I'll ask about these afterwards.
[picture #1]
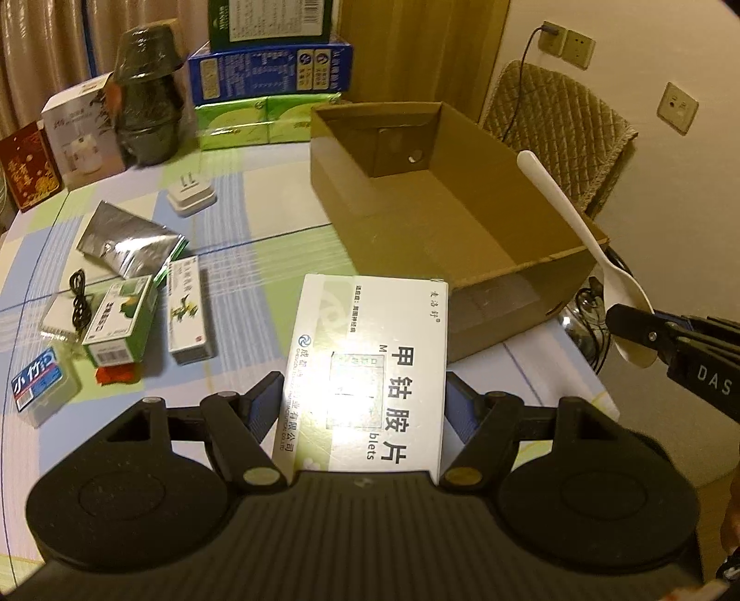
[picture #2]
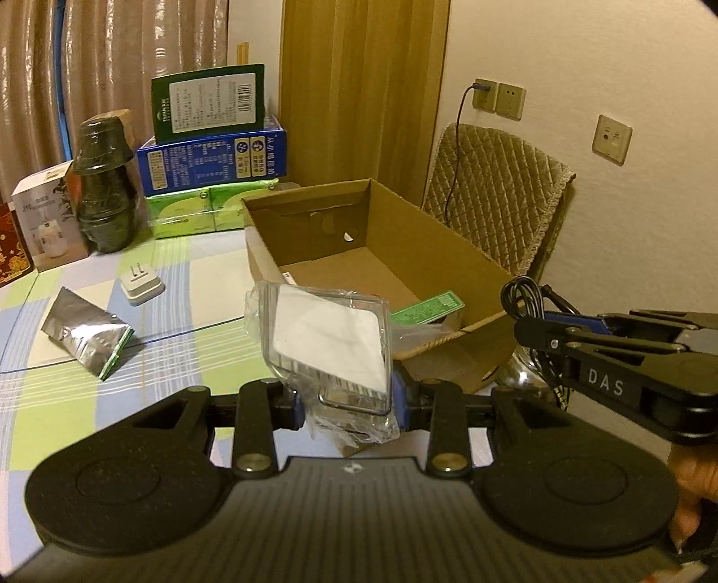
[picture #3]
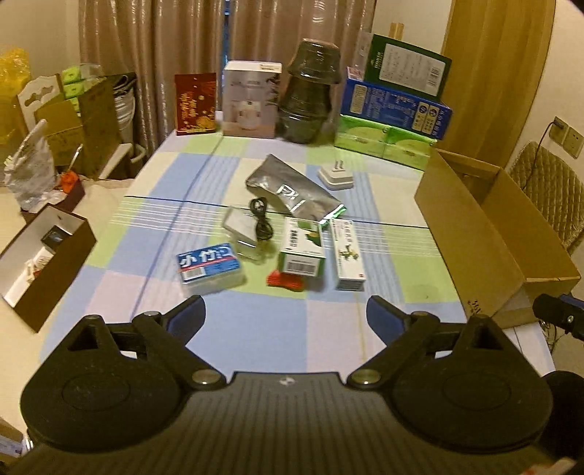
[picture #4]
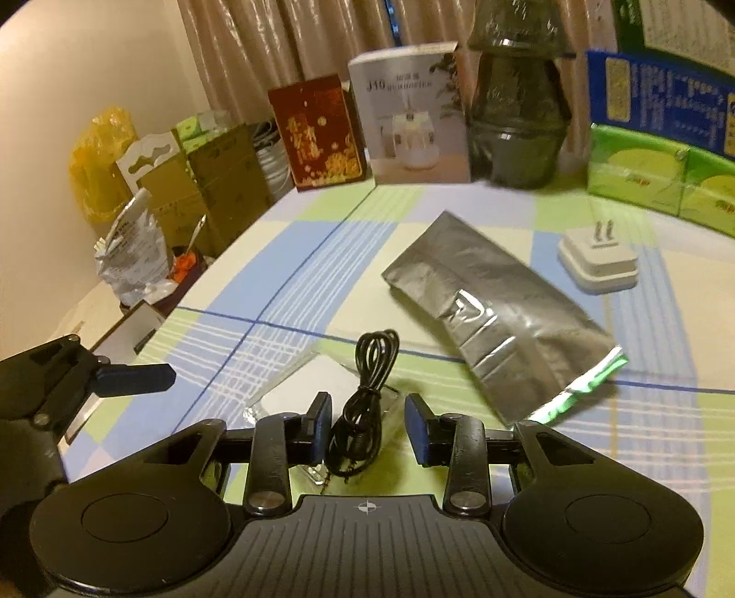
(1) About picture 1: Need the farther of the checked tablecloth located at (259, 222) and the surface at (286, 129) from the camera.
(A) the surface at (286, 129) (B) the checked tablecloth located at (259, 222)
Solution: (A) the surface at (286, 129)
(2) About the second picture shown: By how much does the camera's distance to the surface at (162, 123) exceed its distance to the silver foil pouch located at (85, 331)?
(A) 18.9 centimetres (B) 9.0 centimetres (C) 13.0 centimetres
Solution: (C) 13.0 centimetres
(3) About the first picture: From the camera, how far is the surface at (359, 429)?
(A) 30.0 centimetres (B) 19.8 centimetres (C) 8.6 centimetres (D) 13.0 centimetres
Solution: (D) 13.0 centimetres
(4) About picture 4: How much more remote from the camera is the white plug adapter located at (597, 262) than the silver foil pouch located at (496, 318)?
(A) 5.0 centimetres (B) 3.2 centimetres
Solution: (B) 3.2 centimetres
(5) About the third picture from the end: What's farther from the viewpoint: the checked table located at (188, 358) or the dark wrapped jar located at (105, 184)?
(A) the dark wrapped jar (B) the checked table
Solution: (A) the dark wrapped jar
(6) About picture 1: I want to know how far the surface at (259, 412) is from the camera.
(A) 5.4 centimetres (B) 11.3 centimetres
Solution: (B) 11.3 centimetres
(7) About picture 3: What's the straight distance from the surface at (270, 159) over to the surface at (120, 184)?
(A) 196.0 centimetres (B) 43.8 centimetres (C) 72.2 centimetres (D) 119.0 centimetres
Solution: (C) 72.2 centimetres
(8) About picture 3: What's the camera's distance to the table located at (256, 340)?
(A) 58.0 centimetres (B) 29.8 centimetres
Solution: (B) 29.8 centimetres
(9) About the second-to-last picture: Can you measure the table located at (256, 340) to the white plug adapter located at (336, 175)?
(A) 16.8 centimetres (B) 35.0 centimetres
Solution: (B) 35.0 centimetres
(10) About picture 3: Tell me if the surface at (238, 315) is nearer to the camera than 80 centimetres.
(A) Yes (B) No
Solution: (A) Yes
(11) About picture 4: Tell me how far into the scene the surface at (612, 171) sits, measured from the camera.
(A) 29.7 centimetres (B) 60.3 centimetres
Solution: (A) 29.7 centimetres
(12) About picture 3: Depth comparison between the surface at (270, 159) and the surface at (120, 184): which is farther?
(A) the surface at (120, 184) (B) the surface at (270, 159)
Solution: (A) the surface at (120, 184)
